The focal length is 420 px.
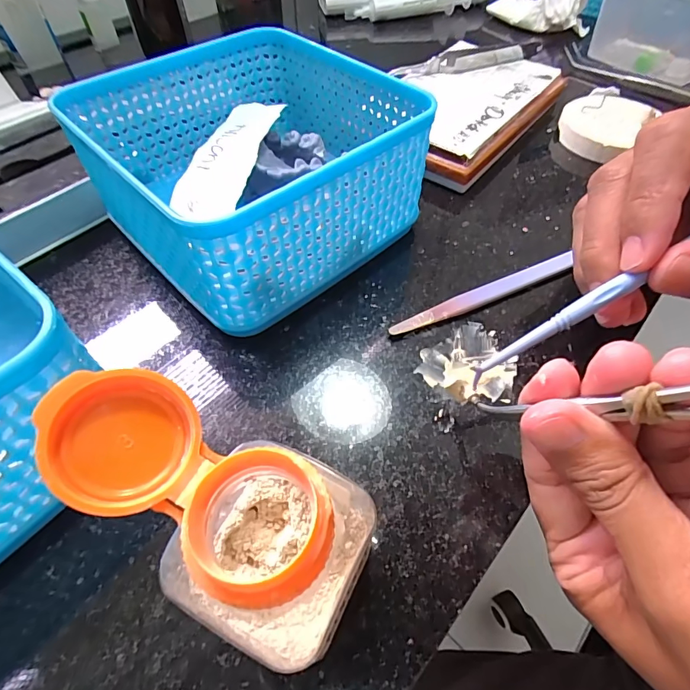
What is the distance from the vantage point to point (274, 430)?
0.162 meters

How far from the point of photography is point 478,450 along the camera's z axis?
6.19 inches

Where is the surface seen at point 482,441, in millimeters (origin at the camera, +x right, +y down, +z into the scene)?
(53, 37, 159)

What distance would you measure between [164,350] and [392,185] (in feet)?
0.414

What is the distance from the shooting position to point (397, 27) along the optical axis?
42.2 cm

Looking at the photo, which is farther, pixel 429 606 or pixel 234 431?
pixel 234 431

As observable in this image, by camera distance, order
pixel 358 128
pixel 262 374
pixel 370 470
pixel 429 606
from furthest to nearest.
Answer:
pixel 358 128
pixel 262 374
pixel 370 470
pixel 429 606

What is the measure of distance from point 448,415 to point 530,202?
0.501 ft

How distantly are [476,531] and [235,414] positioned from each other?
0.321 feet

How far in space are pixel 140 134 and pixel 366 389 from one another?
0.183 meters

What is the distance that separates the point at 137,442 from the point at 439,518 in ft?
0.332

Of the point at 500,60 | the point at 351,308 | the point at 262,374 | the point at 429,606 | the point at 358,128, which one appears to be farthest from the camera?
the point at 500,60

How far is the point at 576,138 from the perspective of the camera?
27.0 cm

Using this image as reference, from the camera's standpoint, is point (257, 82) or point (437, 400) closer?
point (437, 400)

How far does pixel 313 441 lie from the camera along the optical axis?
6.28 inches

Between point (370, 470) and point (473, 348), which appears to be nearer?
point (370, 470)

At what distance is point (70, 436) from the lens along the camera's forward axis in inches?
3.35

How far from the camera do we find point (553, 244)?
0.224m

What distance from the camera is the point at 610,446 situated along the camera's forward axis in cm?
11.1

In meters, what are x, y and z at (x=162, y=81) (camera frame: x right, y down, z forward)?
(-0.094, -0.135, 0.214)

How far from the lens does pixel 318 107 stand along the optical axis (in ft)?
0.798

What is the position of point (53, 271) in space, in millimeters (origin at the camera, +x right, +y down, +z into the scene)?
(-148, -37, 212)
